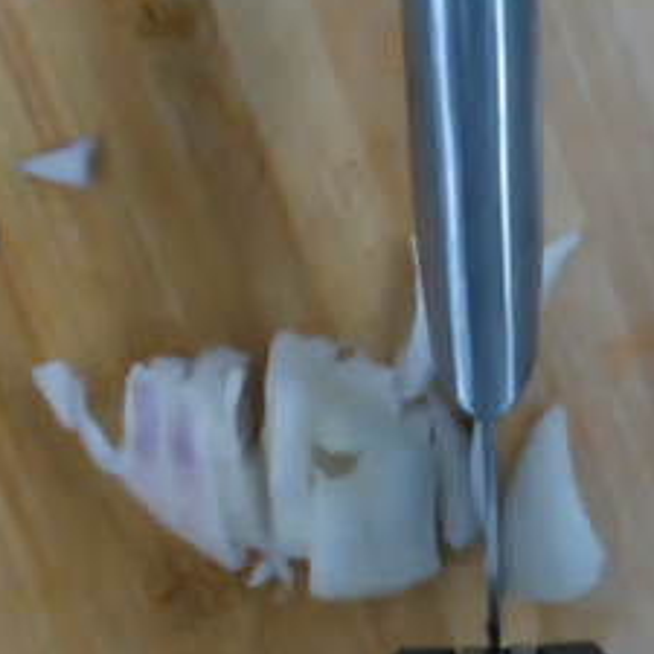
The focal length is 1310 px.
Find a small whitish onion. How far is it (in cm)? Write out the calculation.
Pixel: (550, 545)
Edge pixels: (522, 454), (564, 599)
Size in the image = √((564 − 522)² + (599 − 454)²) = 151 px
Real size ≈ 3.4 cm
Distance from the camera = focal length × real size / size in the image = 1310 × 3.4 / 151 = 29.5 cm
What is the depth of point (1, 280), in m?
0.285
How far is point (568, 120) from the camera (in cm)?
28.4
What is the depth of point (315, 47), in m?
0.281
